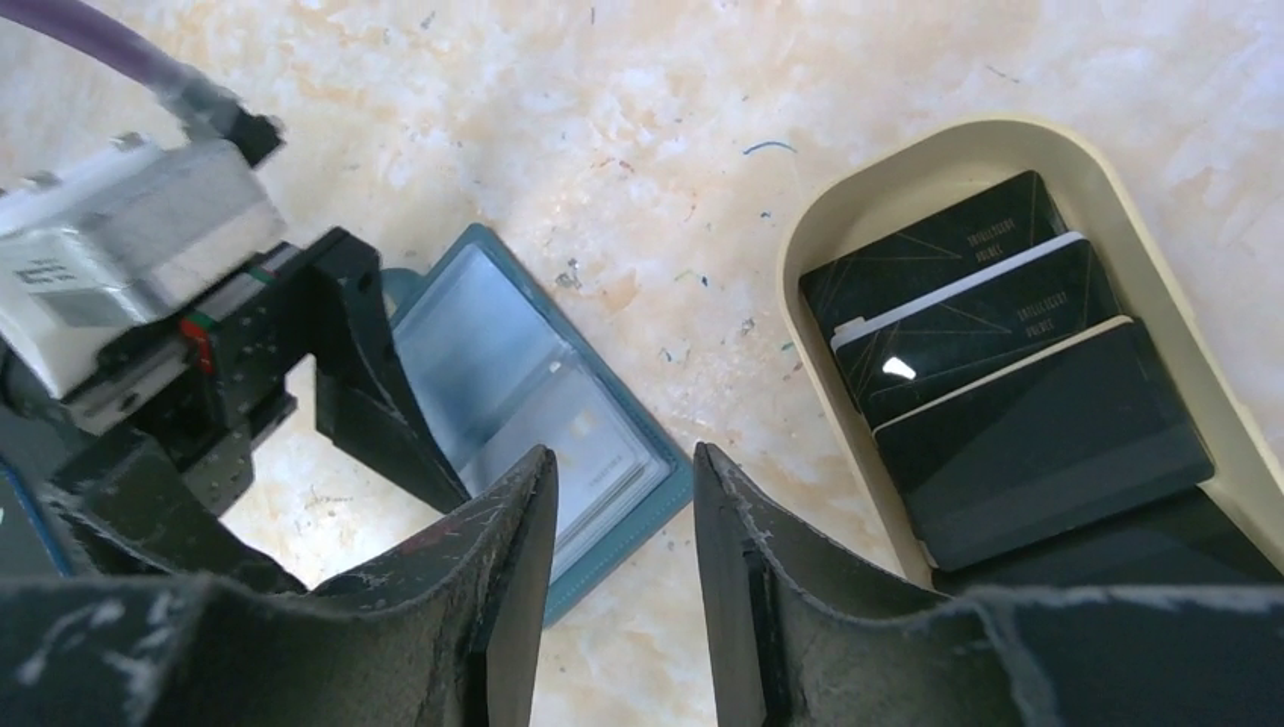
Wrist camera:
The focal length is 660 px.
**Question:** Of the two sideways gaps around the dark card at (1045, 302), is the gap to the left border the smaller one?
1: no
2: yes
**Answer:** 1: no

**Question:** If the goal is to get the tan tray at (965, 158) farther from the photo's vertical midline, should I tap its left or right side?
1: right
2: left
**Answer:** 2: left

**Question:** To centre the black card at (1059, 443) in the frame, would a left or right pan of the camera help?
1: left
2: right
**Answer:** 2: right

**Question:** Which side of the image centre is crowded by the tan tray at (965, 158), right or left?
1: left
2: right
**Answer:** 2: right

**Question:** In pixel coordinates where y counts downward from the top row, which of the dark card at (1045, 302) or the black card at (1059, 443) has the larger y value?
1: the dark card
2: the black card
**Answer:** 2: the black card

